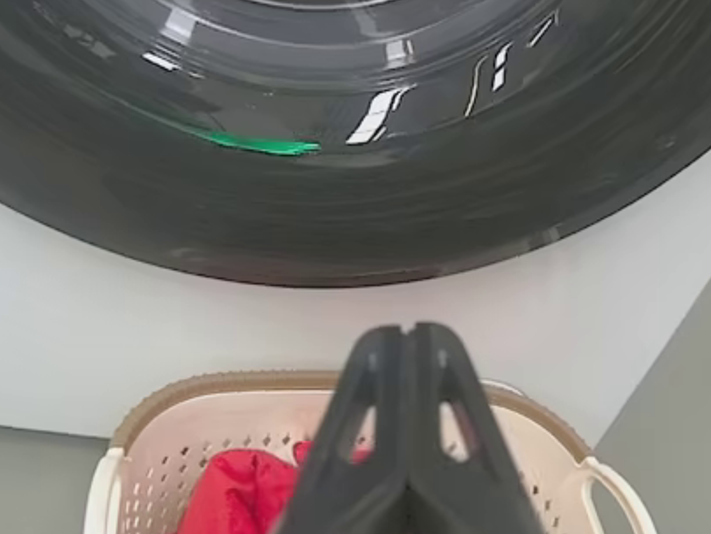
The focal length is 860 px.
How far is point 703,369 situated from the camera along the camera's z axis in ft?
2.74

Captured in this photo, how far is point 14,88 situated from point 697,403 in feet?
2.18

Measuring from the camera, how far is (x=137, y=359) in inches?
21.24

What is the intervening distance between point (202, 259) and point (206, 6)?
0.13m

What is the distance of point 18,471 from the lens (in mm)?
576

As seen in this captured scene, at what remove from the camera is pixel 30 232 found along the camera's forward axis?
18.52 inches

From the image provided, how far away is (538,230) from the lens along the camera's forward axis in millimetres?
430

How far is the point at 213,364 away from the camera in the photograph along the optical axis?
1.779 ft

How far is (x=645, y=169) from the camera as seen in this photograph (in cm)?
40.2

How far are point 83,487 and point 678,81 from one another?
443mm

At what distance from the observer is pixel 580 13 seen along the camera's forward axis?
0.38 m

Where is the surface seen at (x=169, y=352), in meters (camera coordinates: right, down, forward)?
(-0.113, 0.051, 0.536)

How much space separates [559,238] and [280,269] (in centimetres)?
14.6

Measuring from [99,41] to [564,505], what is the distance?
14.43 inches

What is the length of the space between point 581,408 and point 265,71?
321mm

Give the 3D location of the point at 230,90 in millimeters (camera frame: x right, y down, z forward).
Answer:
(-60, -85, 412)

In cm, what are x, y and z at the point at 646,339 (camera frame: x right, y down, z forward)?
(18.6, 4.6, 54.1)

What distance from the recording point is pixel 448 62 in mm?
417
